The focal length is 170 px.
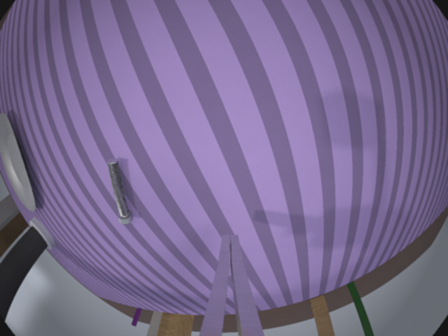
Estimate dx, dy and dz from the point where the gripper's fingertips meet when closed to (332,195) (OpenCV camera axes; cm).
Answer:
(9.1, -2.4, 2.1)

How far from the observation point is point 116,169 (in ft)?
0.371

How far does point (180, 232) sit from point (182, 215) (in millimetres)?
22

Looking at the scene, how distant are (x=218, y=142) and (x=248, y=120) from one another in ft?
0.082

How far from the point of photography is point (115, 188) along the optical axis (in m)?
0.117

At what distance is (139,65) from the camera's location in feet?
0.292

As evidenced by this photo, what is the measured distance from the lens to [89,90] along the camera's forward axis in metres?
0.095

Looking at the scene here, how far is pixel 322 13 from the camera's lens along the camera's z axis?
0.065 m

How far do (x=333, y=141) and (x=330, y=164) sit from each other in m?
0.019

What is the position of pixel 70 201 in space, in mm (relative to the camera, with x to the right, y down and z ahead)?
(-200, 43, 148)

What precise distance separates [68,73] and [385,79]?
278mm

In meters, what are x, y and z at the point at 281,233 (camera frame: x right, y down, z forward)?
(0.055, 0.062, 0.143)

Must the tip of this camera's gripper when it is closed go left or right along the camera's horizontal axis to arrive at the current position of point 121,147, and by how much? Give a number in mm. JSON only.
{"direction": "left", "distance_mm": 86}

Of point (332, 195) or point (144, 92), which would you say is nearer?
point (144, 92)

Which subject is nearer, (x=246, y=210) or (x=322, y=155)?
(x=322, y=155)

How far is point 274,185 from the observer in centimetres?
12.1

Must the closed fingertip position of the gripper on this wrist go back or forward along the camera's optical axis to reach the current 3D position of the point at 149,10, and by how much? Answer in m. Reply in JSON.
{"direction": "back", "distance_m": 0.032}

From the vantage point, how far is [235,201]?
0.423 feet

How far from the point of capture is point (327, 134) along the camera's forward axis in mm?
103

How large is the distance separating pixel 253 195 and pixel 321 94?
90 millimetres

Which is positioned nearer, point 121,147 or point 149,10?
point 149,10

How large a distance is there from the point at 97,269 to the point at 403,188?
52.5 centimetres

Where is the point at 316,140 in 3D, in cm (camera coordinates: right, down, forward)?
(6.6, -2.0, 10.5)

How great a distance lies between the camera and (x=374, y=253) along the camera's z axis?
16.7 cm

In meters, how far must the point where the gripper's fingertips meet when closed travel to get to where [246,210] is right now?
0.036
